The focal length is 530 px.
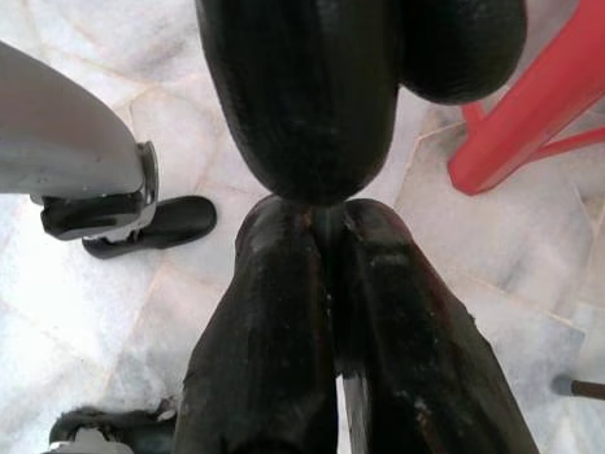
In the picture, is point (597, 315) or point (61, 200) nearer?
point (61, 200)

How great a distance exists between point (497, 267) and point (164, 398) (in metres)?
0.533

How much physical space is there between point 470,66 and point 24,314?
2.730 ft

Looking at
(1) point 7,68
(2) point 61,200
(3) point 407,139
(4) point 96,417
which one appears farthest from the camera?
(3) point 407,139

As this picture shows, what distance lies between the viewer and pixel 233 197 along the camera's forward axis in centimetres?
81.2

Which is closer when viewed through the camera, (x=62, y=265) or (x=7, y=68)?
(x=7, y=68)

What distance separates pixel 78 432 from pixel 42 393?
0.103 metres

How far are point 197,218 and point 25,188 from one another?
0.444 m

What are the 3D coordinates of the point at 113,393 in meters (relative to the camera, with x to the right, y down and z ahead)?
(-0.264, 0.232, 0.746)

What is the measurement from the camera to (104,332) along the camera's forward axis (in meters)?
0.762

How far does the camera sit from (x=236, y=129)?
7.0cm

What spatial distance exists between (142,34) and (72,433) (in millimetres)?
620

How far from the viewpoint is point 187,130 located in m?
0.832

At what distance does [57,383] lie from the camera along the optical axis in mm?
748

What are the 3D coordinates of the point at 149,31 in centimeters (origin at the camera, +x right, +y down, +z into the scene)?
(-25.9, -33.3, 86.7)

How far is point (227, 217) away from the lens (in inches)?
31.68

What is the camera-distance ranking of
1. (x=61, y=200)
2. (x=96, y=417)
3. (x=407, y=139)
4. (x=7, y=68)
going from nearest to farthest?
(x=7, y=68), (x=61, y=200), (x=96, y=417), (x=407, y=139)

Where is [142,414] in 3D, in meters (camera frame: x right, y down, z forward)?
(-0.221, 0.257, 0.734)

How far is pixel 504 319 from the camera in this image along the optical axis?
2.615 feet

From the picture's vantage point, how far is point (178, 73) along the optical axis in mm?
852

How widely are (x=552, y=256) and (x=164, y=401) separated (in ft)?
2.052

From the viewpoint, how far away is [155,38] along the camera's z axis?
0.865 meters
